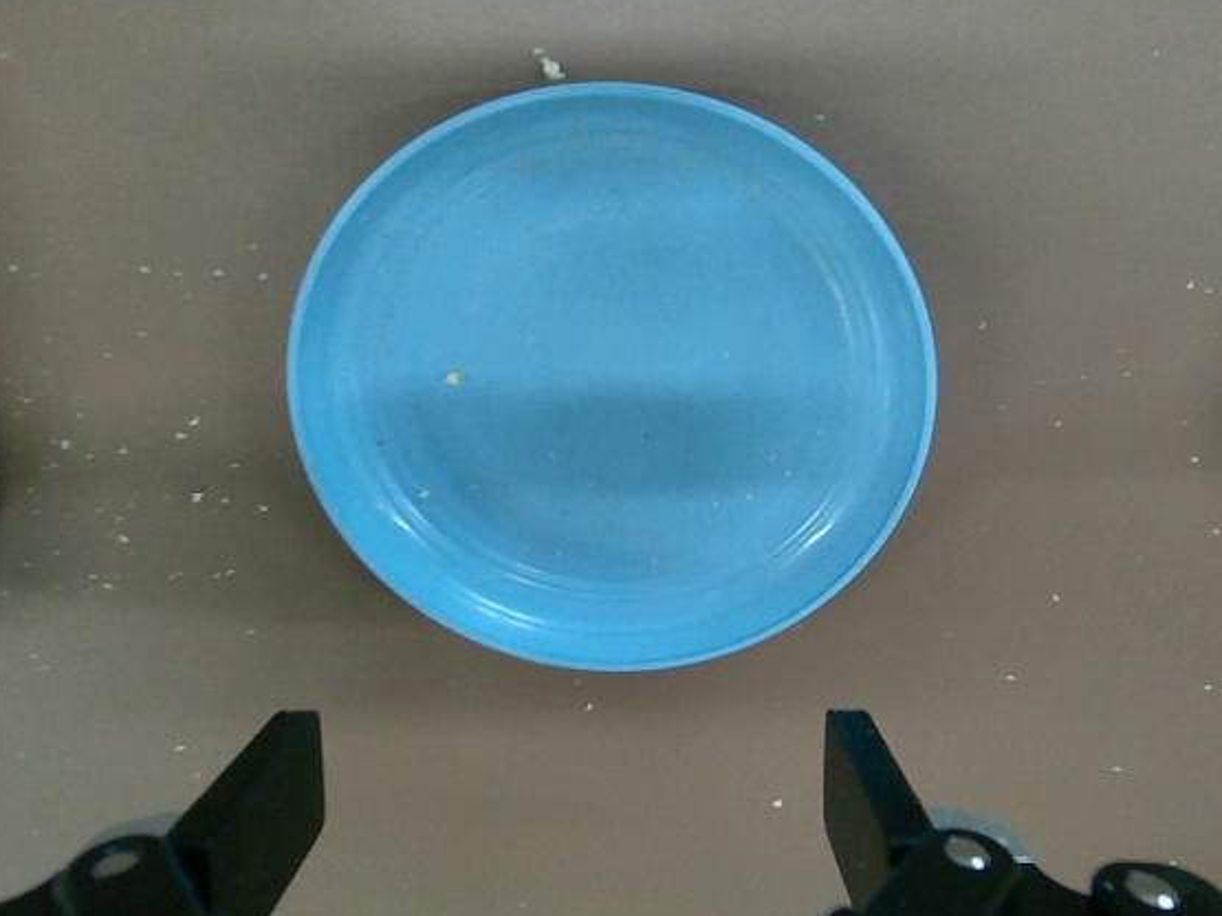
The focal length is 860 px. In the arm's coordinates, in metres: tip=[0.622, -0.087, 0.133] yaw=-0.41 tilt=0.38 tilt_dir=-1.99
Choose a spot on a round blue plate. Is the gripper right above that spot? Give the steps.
Round blue plate: pixel (615, 353)
Going straight down, the gripper lands at: (599, 410)
Gap right in the image: about 0.006 m
Gap up in the image: about 0.020 m
Image right, in the arm's axes = (cos(yaw), sin(yaw)) = (cos(-0.41), sin(-0.41)) = (0.917, -0.399)
Image up, in the arm's axes = (-sin(yaw), cos(yaw)) = (0.399, 0.917)
Move = gap right * image right + gap up * image up = 0.006 * (0.917, -0.399) + 0.020 * (0.399, 0.917) = (0.013, 0.016) m
Goal = tip + move = (0.622, -0.087) + (0.013, 0.016) = (0.635, -0.071) m
Length of the move = sqrt(0.013^2 + 0.016^2) = 0.021 m
Lined up (within 0.02 m)? 0.021 >= 0.02, so no
